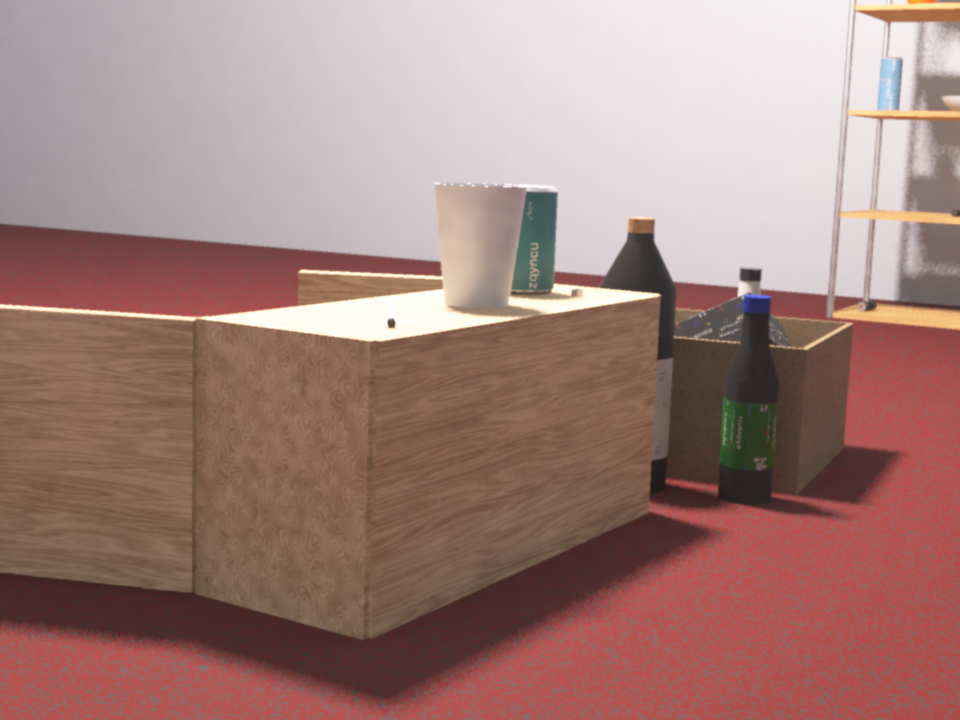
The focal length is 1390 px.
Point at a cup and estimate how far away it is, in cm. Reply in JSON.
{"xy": [478, 241], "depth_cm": 127.6}
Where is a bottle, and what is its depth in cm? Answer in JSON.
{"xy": [750, 412], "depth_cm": 153.5}
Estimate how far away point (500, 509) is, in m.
1.24
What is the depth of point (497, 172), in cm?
450.3
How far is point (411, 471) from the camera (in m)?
1.11
